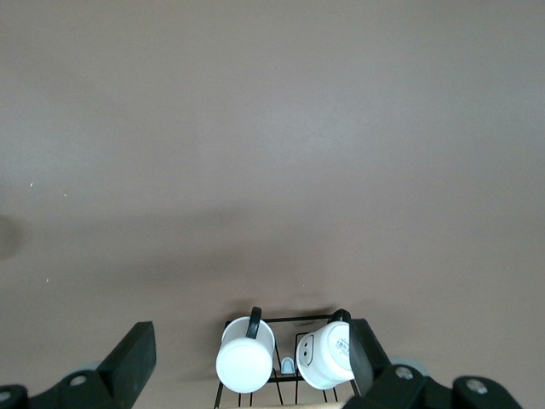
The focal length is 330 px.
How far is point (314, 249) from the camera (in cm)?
63.3
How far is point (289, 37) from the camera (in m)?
0.580
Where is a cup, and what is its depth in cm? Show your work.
Pixel: (244, 355)
Endpoints: (221, 347), (272, 352)
Size in pixels = √((272 - 221)² + (352 - 347)²) = 51 px
True size ≈ 7.9 cm
Depth = focal length · true size / size in pixels = 330 · 7.9 / 51 = 51.1 cm
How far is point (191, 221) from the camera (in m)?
0.624
